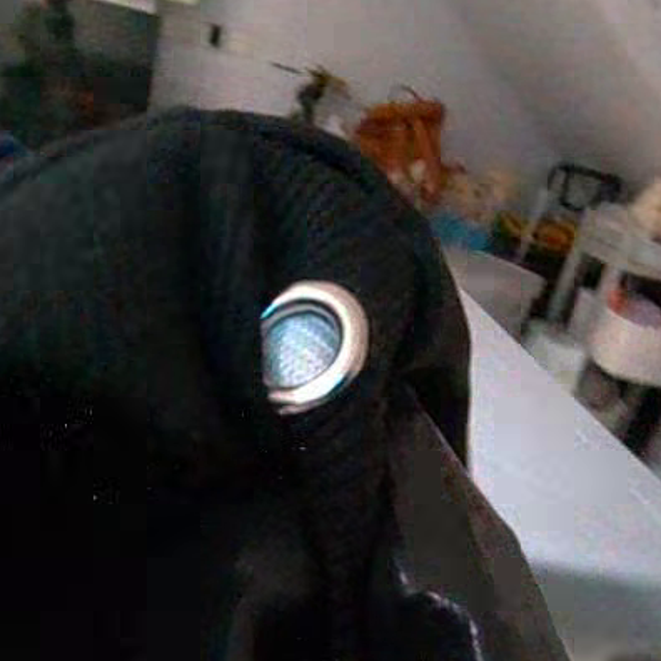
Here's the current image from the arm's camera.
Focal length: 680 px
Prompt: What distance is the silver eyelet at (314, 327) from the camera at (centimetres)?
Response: 6.8

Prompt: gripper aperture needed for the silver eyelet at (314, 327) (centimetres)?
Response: 1.0

